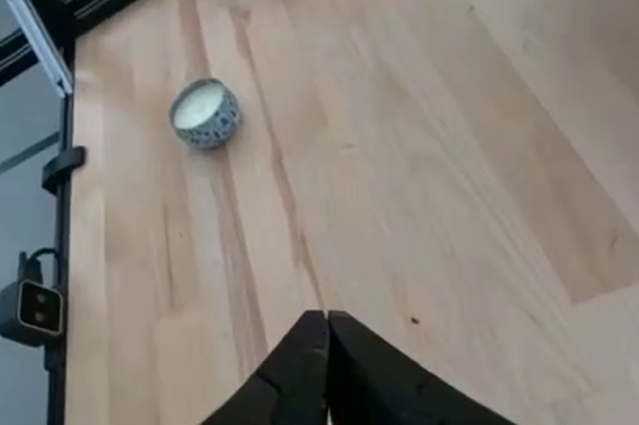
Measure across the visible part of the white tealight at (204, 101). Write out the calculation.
True size ≈ 5.4 cm
Edges: (173, 123), (222, 90)
Apparent size = √((222 − 173)² + (123 − 90)²) = 59 px
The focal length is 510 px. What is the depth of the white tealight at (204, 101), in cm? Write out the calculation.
Distance from the camera = focal length × true size / apparent size = 510 × 5.4 / 59 = 46.7 cm
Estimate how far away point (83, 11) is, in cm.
67.7
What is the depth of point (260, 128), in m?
0.455
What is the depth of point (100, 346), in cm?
42.5
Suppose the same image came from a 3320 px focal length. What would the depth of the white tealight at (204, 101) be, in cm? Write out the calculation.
Distance from the camera = focal length × true size / apparent size = 3320 × 5.4 / 59 = 303.9 cm
